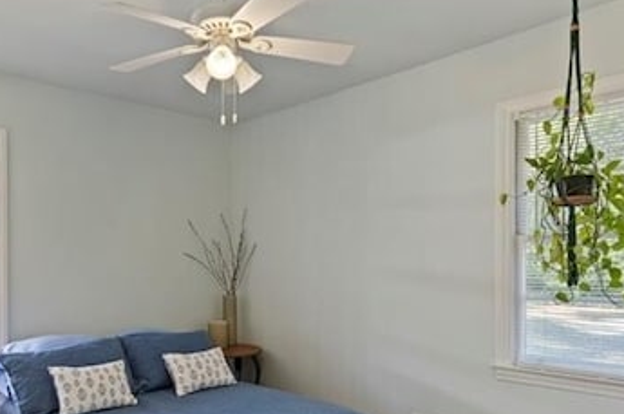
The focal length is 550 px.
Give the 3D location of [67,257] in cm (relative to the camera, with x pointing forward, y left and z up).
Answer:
(383, 180, -37)

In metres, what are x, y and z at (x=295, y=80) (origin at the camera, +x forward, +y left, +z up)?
(4.06, 0.14, 0.89)

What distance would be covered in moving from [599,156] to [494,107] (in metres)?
0.81

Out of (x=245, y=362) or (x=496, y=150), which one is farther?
(x=245, y=362)

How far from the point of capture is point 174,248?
4574mm

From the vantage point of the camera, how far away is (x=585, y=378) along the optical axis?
315cm

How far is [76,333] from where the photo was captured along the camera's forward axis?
382 cm

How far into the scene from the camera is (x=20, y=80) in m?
3.69

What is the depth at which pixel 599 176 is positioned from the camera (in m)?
2.88

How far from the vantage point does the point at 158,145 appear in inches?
178

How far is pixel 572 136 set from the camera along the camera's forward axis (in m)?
3.26

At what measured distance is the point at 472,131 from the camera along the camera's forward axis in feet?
12.0

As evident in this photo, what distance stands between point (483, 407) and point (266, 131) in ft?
8.93

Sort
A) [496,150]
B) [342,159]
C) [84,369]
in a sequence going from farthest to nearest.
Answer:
1. [342,159]
2. [496,150]
3. [84,369]

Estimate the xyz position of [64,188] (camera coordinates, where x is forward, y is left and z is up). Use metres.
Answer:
(3.87, 1.83, 0.14)

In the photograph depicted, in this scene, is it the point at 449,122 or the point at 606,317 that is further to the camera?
the point at 449,122

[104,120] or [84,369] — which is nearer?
[84,369]

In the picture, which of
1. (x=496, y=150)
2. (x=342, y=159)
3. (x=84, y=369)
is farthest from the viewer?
(x=342, y=159)

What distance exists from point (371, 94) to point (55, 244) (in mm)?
2523

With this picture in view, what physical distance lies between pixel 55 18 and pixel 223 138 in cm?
230

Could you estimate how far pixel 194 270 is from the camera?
15.5ft

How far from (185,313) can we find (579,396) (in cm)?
289

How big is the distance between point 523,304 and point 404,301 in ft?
2.43
